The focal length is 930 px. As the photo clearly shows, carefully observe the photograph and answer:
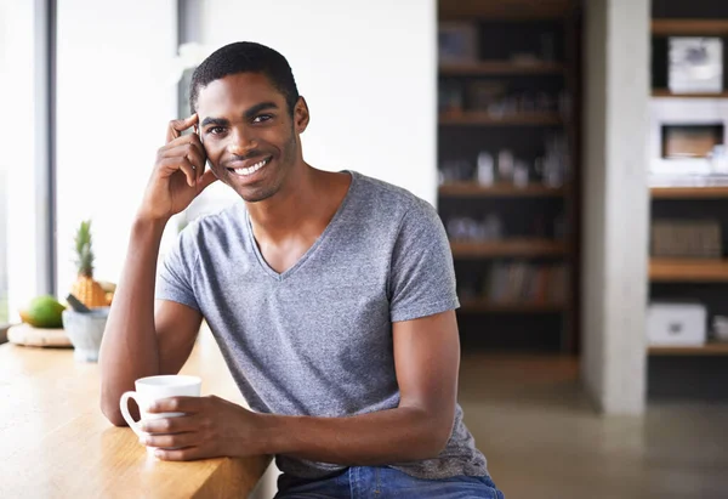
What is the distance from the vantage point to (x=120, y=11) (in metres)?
3.50

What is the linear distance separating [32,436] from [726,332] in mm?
4711

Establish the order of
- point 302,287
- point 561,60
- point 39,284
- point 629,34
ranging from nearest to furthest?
point 302,287 → point 39,284 → point 629,34 → point 561,60

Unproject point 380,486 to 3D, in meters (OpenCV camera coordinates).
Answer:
(0.03, 0.40, 1.58)

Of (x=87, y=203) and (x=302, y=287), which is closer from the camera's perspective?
(x=302, y=287)

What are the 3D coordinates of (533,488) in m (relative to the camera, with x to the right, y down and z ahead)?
(0.67, 0.95, 3.70)

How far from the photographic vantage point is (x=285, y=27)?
3695mm

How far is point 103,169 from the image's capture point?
3.44 metres

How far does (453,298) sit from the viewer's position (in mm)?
1601

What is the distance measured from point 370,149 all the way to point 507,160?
11.9 ft

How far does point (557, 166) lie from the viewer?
711 centimetres

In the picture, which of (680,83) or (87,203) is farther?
(680,83)

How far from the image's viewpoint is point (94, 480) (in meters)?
1.27

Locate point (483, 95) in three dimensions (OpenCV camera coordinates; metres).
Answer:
(0.92, -1.19, 7.21)

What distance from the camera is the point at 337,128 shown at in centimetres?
369

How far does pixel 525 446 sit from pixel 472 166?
3.33 m

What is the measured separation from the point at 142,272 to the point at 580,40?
6023 mm

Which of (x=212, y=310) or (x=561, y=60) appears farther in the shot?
(x=561, y=60)

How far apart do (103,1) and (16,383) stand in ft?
6.40

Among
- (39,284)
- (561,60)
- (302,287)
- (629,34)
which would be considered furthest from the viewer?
(561,60)

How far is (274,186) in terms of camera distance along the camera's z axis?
1654 millimetres

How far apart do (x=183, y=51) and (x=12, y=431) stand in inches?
58.0

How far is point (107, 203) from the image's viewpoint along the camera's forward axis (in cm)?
344
